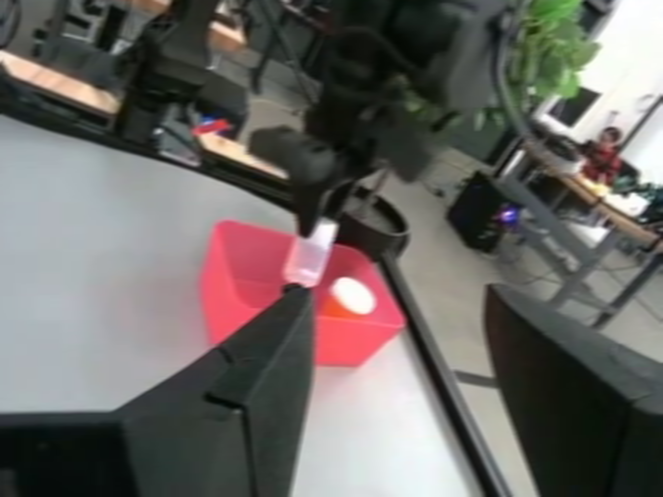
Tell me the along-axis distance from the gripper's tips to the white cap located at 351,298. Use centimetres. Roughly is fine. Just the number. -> 31
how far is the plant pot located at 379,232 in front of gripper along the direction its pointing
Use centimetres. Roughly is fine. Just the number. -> 41
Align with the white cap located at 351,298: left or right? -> left
